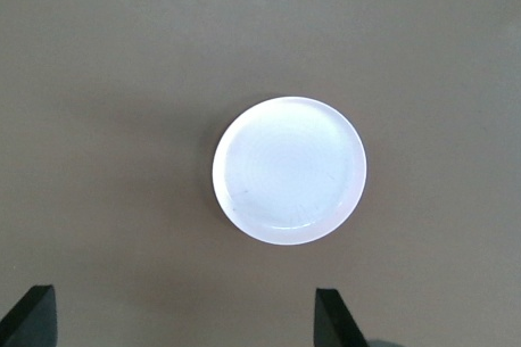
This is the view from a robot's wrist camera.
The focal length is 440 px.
Which way is the pink plate seen at (290, 172) from the gripper, left or right? Right.
What's the depth of the pink plate seen at (290, 172) in this frame? No need to be exact. 54 cm.
